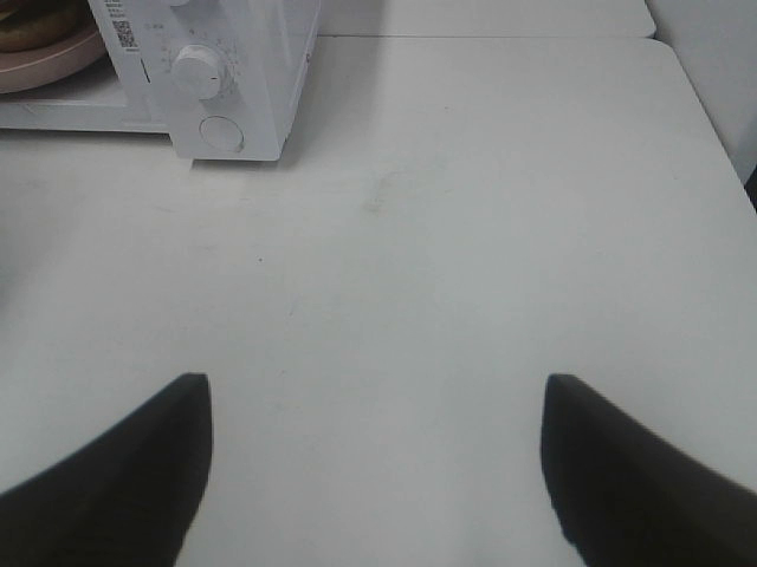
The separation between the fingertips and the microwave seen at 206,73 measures 38 cm.
